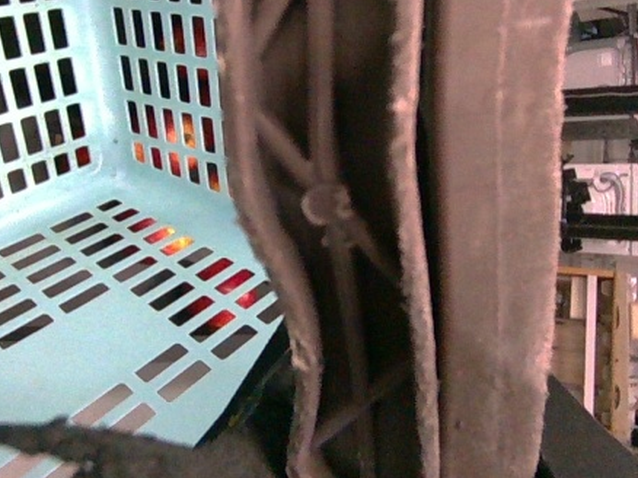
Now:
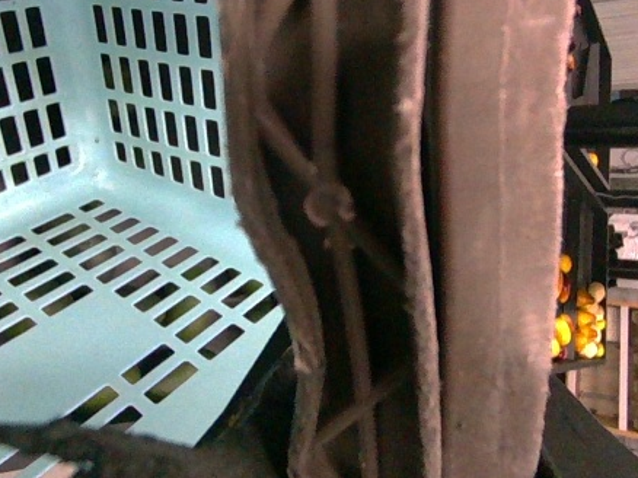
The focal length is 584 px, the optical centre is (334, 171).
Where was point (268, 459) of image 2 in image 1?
on the gripper
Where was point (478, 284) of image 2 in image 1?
moved
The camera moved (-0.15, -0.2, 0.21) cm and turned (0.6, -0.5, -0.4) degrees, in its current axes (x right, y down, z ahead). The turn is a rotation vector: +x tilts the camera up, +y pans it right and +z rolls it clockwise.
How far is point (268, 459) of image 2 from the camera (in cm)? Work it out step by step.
Same point in image 1: it moves with the camera, so can't triangulate
Estimated depth ≈ 7.0 cm
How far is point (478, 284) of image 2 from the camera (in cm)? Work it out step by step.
Same point in image 1: it moved, so can't triangulate
Estimated depth ≈ 7.4 cm
